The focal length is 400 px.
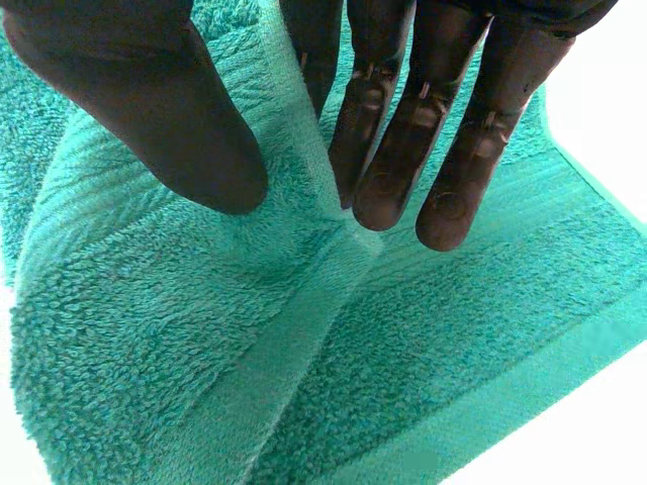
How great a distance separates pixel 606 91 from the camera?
0.857ft

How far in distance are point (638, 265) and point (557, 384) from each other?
89mm

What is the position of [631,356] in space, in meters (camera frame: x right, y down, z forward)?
(0.138, 0.052, 0.175)

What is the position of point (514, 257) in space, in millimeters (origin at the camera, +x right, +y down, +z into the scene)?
(94, 9, 193)

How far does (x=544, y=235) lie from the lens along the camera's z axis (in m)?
0.20

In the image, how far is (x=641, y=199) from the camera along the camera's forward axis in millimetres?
226

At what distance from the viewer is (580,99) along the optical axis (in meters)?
0.25

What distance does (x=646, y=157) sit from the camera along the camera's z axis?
0.24 m

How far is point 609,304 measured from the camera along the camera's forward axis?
18.8 centimetres

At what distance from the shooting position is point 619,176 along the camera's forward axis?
23.2 cm

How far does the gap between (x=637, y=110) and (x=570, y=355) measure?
189 mm

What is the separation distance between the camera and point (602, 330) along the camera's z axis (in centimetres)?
18.0

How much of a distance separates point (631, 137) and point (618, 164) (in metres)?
0.03

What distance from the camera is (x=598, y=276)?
0.642 ft

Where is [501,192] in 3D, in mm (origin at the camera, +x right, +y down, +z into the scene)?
(97, -25, 212)
